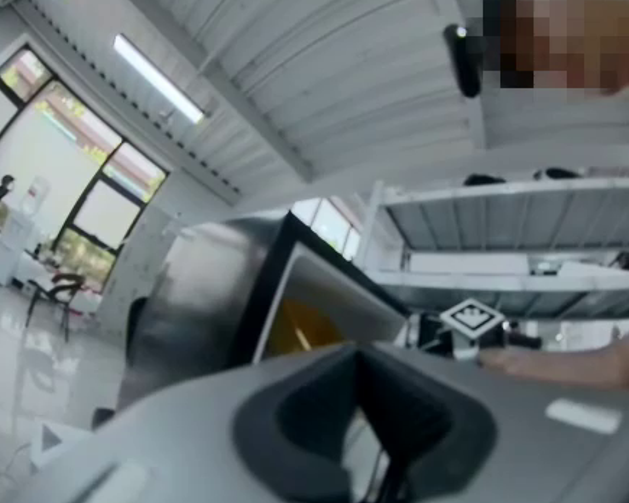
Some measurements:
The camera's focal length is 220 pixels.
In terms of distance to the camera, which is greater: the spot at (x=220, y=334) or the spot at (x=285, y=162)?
the spot at (x=285, y=162)

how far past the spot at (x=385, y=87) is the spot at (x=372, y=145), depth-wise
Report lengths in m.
0.58m

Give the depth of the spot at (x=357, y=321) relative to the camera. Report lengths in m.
0.51m

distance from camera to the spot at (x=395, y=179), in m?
1.84m

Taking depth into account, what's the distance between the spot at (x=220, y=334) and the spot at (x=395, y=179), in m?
1.99m

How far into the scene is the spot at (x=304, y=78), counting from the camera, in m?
1.51m

